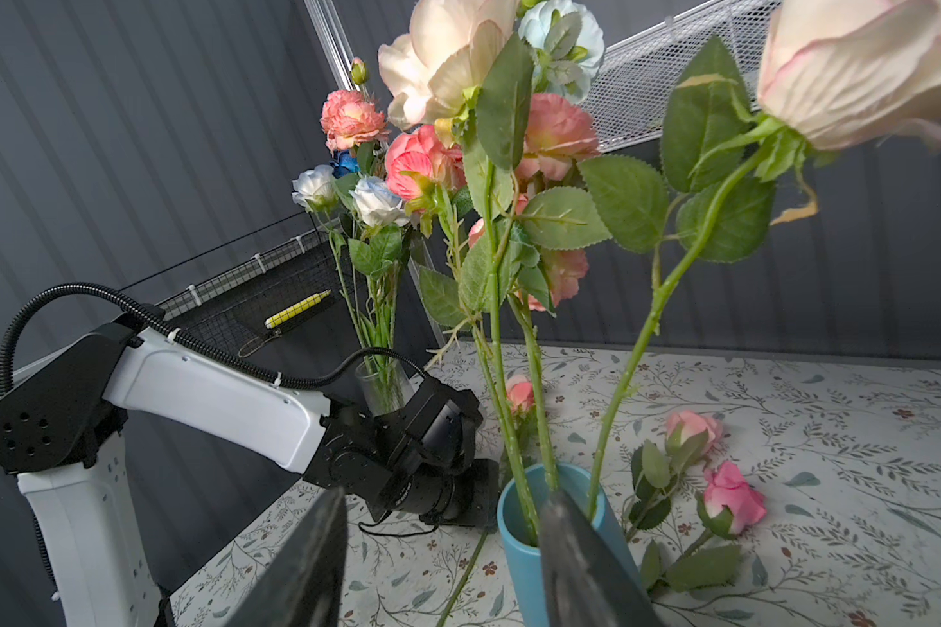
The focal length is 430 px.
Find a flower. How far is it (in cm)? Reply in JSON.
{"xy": [439, 60], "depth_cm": 22.1}
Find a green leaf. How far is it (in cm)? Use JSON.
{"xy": [628, 189], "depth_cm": 18.7}
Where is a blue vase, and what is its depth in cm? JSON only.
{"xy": [512, 529], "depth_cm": 28.5}
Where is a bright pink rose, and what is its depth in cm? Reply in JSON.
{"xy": [354, 122], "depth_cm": 55.6}
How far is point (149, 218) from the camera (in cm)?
73.3
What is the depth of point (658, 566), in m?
0.424
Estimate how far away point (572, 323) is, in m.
0.894
